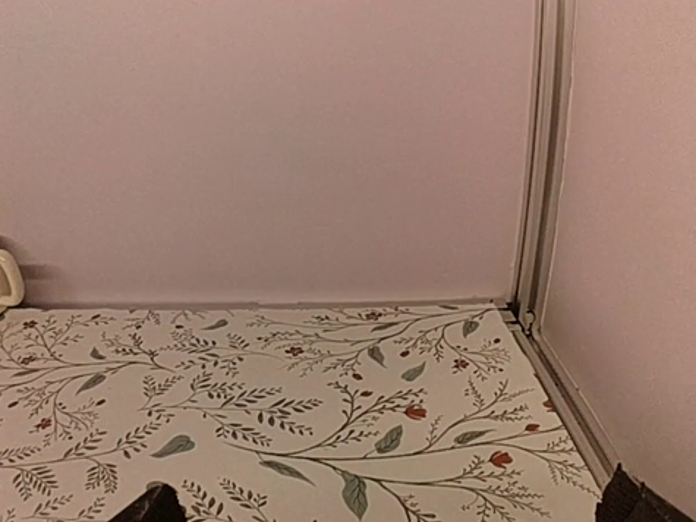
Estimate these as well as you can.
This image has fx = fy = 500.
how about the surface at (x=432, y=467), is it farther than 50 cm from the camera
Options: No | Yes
No
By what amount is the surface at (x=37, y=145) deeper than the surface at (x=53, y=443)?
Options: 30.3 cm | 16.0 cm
16.0 cm
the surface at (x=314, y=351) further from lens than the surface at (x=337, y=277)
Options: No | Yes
No
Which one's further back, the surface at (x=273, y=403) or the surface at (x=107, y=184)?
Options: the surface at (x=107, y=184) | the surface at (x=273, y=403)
the surface at (x=107, y=184)
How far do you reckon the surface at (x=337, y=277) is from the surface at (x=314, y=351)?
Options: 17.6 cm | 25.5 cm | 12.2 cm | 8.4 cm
12.2 cm
